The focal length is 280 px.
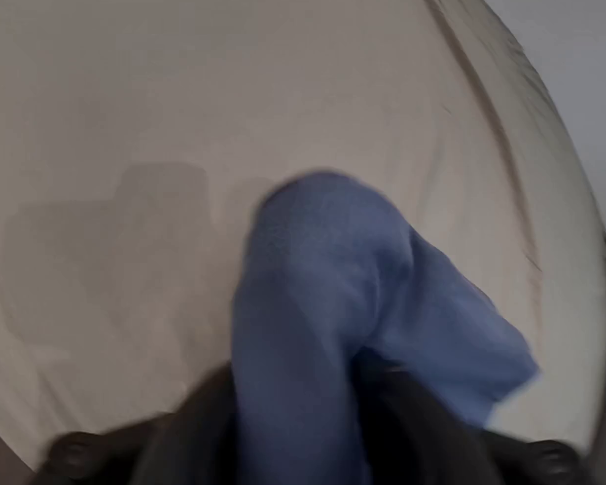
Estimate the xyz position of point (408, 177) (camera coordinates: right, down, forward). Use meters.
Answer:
(0.081, -0.050, 0.203)

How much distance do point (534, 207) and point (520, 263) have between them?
126 mm

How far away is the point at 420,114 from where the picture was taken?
22.6 centimetres

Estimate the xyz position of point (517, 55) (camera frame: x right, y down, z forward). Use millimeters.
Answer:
(670, -580, 569)

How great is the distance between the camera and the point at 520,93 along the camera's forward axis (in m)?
0.436

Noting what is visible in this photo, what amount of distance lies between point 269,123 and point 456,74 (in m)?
0.291

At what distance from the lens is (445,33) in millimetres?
310

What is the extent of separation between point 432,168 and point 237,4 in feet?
0.695

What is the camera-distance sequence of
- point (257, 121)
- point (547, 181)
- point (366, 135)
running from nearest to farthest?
point (257, 121), point (366, 135), point (547, 181)

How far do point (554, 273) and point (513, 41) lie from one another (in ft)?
2.831

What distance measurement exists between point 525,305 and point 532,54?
44.69 inches

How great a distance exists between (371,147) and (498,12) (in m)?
1.179

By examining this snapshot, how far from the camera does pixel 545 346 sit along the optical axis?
0.279 meters

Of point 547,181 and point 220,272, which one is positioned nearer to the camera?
point 220,272

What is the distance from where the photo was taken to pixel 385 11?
0.811 ft

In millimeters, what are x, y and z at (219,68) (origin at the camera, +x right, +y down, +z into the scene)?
(-55, -109, 151)

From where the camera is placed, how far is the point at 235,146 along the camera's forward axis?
15.1cm

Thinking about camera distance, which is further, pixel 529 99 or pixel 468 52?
pixel 529 99

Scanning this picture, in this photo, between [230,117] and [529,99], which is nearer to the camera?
[230,117]

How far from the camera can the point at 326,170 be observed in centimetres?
17.3

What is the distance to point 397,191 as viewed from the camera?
0.195m

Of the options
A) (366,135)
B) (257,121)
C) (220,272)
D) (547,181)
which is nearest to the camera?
(220,272)

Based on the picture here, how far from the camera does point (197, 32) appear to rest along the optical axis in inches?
5.76
